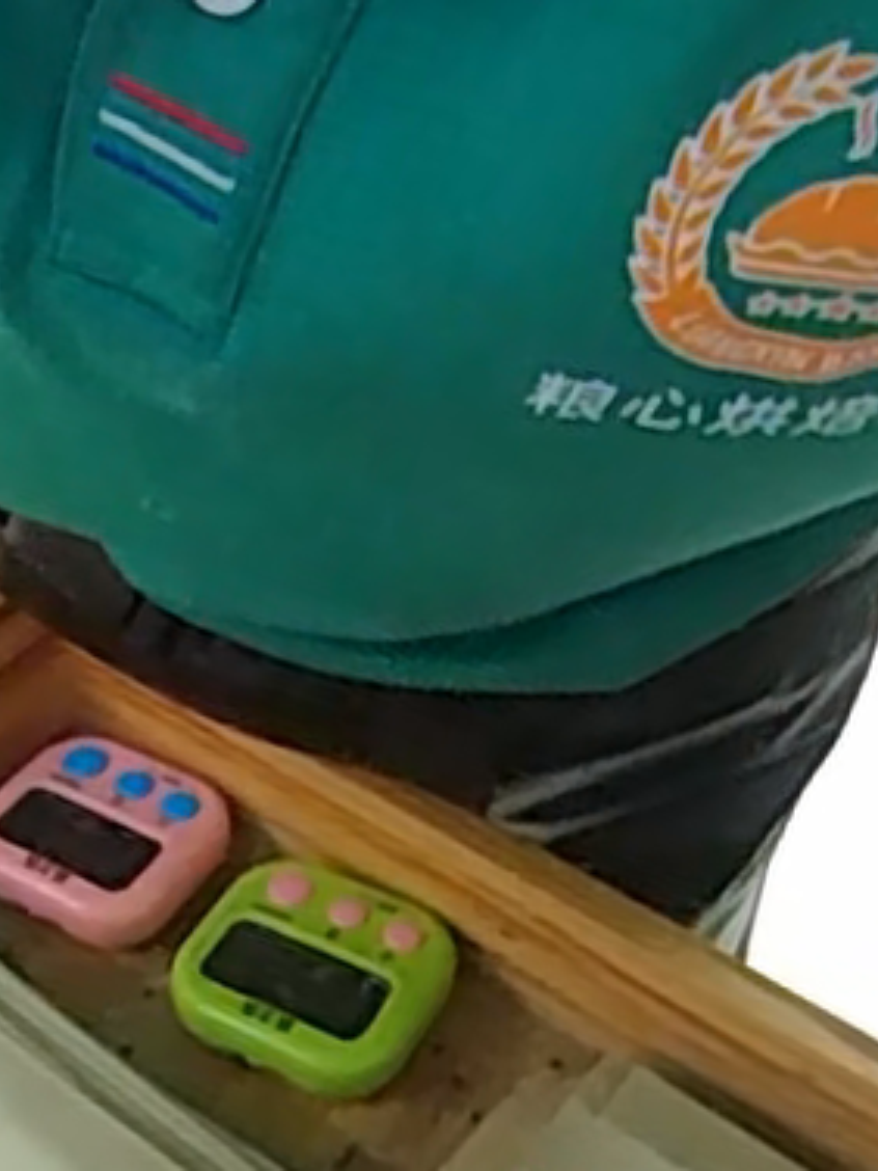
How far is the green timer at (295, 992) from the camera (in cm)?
46.5
